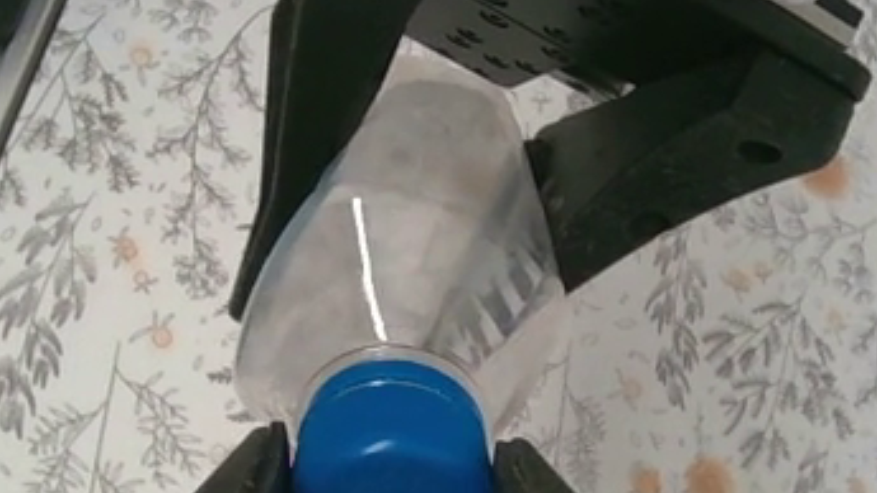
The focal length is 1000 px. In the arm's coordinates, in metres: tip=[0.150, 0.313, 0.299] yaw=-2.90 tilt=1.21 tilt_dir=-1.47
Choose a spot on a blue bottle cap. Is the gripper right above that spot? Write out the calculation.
Blue bottle cap: at (392, 479)
Spot straight below the gripper: (394, 459)
Gap right in the picture ≈ -0.004 m
Gap up in the picture ≈ -0.005 m
Picture right, in the arm's axes = (cos(yaw), sin(yaw)) = (cos(-2.90), sin(-2.90)) = (-0.971, -0.239)
Picture up, in the arm's axes = (-sin(yaw), cos(yaw)) = (0.239, -0.971)
Move = gap right · picture right + gap up · picture up = -0.004 · (-0.971, -0.239) + (-0.005) · (0.239, -0.971) = (0.003, 0.006) m
Target = tip + move = (0.150, 0.313) + (0.003, 0.006) = (0.153, 0.319) m
Distance to move = √(0.003² + 0.006²) = 0.007 m
Lined up (within 0.02 m)? 0.007 < 0.02, so yes
